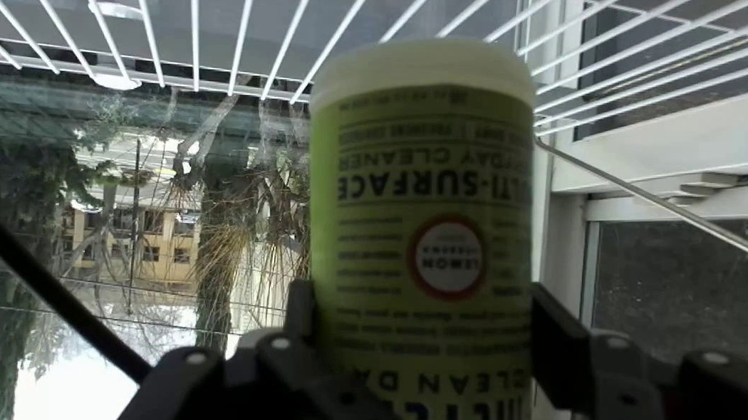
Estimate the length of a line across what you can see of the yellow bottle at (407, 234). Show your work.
Physical size: about 6.0 cm
Edges: (310, 235), (532, 234)
Size in pixels = sqrt((532 - 310)^2 + (235 - 234)^2) = 222 px
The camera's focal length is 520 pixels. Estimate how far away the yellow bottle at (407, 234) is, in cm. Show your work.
Depth = focal length * physical size / size in pixels = 520 * 6.0 / 222 = 14.1 cm
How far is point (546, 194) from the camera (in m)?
0.49
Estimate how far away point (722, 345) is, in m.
0.39
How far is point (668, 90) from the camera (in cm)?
35.5
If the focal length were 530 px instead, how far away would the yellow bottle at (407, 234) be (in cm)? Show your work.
Depth = focal length * physical size / size in pixels = 530 * 6.0 / 222 = 14.3 cm
